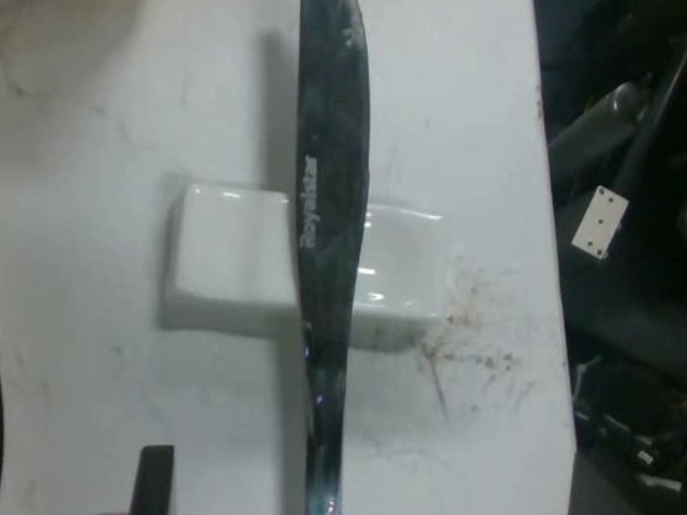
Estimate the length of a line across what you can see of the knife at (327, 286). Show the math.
Real size ≈ 1.4 cm
Edge pixels: (297, 286), (354, 287)
Size in the image = √((354 − 297)² + (287 − 286)²) = 57 px
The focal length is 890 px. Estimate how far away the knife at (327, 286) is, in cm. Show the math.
Distance from the camera = focal length × real size / size in the image = 890 × 1.4 / 57 = 21.9 cm
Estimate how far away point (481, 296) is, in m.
0.244
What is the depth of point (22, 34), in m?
0.245
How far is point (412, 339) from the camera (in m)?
0.240
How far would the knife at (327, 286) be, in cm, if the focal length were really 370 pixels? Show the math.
Distance from the camera = focal length × real size / size in the image = 370 × 1.4 / 57 = 9.1 cm
